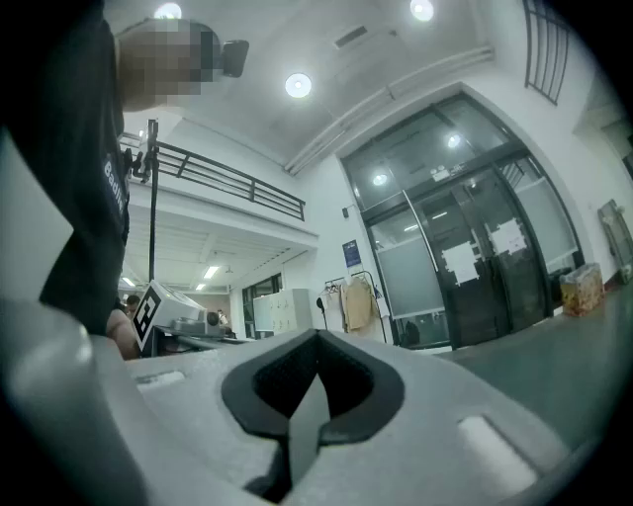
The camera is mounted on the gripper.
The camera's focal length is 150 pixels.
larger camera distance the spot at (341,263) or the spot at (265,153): the spot at (265,153)
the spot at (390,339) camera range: 7.0 ft
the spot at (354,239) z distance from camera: 8.8 ft
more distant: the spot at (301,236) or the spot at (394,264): the spot at (301,236)
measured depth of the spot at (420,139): 7.4 ft
